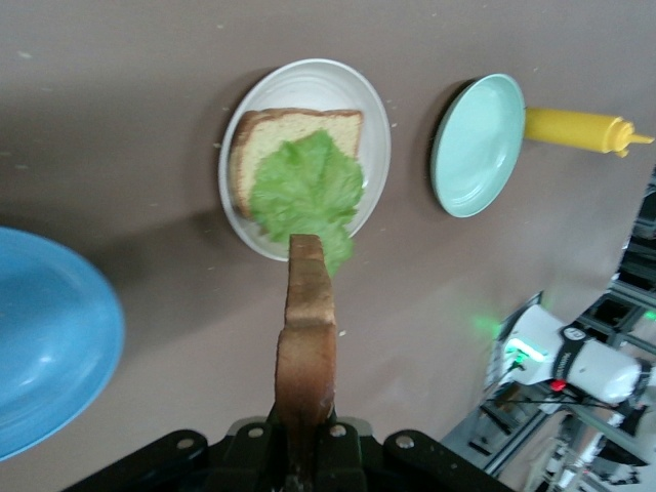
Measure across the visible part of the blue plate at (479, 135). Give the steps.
Physical size ~ 20.0 cm
Opposite edges: (450, 213), (505, 75)
Size in pixels = sqrt((505 - 450)**2 + (213 - 75)**2) = 149 px
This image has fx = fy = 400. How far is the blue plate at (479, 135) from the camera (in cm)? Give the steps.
Depth = focal length * physical size / size in pixels = 400 * 20.0 / 149 = 53.7 cm
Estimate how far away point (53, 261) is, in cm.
29.5
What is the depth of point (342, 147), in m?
0.419
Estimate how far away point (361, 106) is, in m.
0.425
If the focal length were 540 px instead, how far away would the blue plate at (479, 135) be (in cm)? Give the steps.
Depth = focal length * physical size / size in pixels = 540 * 20.0 / 149 = 72.5 cm
